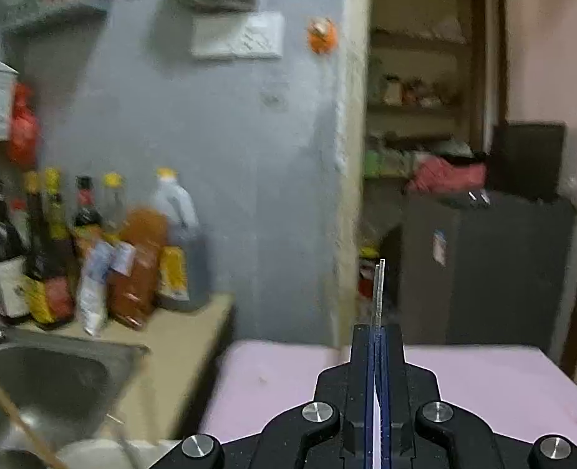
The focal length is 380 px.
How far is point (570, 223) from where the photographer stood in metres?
1.07

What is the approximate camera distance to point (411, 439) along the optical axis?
70 mm

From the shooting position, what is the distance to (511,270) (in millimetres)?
1096

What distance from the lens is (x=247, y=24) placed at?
2.114 ft

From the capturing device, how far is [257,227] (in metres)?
0.74

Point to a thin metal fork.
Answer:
(379, 285)

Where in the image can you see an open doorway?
(488, 130)

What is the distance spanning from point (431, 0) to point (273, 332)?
1987 mm

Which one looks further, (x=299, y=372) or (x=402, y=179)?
(x=402, y=179)

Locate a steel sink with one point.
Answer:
[33, 379]

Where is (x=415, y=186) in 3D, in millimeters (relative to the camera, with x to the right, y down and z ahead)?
(599, -230, 1739)

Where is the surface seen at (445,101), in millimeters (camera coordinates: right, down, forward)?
(820, -728, 1857)

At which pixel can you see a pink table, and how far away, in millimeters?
[494, 391], 406 millimeters

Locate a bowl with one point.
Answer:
(101,466)

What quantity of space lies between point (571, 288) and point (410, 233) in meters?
0.67

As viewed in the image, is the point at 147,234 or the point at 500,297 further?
the point at 500,297

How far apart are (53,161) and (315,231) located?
609 millimetres

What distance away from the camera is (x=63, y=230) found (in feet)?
2.16

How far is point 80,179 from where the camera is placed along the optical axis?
0.69 meters

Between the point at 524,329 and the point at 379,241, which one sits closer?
the point at 524,329

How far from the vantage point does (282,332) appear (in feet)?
2.58

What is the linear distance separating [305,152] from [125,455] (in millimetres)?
595
